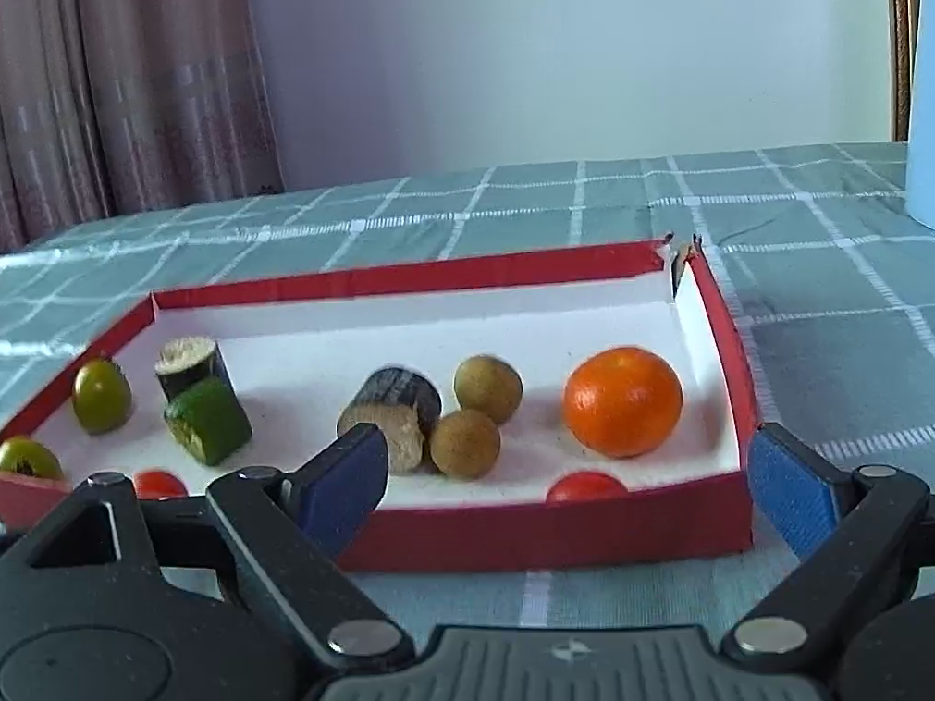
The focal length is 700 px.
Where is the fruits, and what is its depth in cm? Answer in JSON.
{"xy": [621, 416], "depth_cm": 24.6}
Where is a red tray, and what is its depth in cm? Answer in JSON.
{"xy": [557, 540], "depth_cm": 19.5}
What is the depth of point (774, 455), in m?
0.11
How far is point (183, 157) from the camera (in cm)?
121.9
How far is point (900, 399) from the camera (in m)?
0.27
